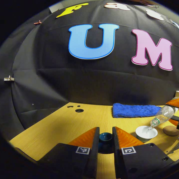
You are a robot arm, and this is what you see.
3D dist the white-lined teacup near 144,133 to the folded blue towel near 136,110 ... 10.4 inches
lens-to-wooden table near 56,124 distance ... 12.1 inches
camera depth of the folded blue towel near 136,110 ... 16.2 inches
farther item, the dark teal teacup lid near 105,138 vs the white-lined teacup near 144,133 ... the white-lined teacup
